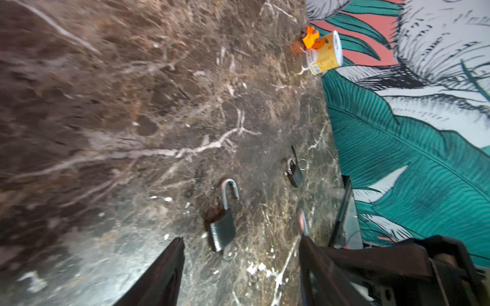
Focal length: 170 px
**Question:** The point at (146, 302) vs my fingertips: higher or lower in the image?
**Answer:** Lower.

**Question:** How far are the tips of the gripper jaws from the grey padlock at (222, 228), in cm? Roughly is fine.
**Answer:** Roughly 9 cm.

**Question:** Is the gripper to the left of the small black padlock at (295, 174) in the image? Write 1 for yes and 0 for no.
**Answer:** 1

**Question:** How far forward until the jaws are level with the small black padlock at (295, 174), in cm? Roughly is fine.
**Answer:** Roughly 19 cm.

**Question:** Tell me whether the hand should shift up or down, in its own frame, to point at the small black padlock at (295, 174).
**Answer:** Down.

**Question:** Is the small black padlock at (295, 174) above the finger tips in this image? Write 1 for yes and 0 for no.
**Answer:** 1.

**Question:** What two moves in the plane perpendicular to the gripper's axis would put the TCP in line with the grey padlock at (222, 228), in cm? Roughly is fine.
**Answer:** Left 2 cm; down 6 cm.

